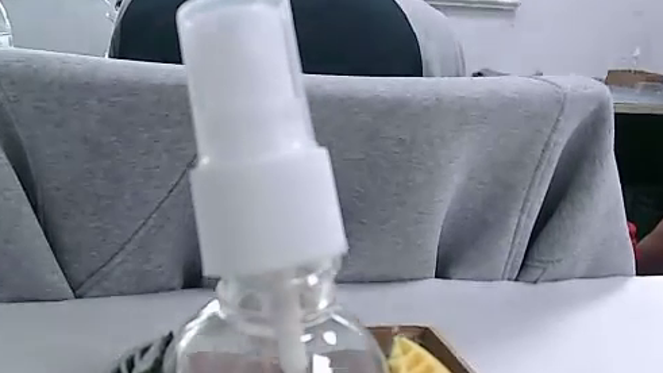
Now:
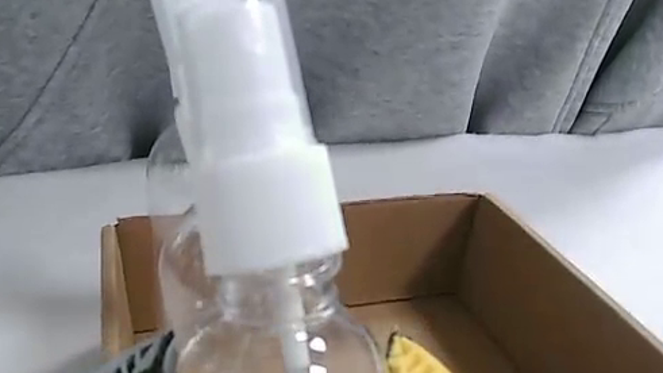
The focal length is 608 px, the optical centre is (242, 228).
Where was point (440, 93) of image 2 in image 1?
[412, 251]
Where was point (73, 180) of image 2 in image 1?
[142, 304]
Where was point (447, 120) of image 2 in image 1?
[418, 270]
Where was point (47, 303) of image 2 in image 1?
out of view
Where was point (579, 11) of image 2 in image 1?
[508, 198]
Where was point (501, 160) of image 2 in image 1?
[459, 301]
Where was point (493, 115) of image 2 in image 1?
[454, 266]
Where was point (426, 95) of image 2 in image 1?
[401, 251]
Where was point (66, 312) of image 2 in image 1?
out of view
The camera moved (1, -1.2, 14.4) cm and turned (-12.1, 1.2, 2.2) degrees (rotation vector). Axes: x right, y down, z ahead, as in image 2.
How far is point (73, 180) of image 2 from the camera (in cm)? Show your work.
Match in image 1: (142, 304)
Lens distortion: small
With the camera's turn undone = (142, 304) rotated by (12.1, -1.2, -2.2) degrees = (130, 179)
Disparity in x = 130 - 73 = 57 px
Pixels from centre = 130 - 242 = -112 px
Depth = (focal length · move right - pixels from centre · move ahead) / disparity = (608 · 1 - (-112) · 14.4) / 57 = (608 - (-1612.8)) / 57 = 2220.8 / 57 = 39.0 cm
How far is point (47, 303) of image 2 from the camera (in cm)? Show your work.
Match in image 1: out of view, so can't triangulate
Depth ≈ 28.8 cm
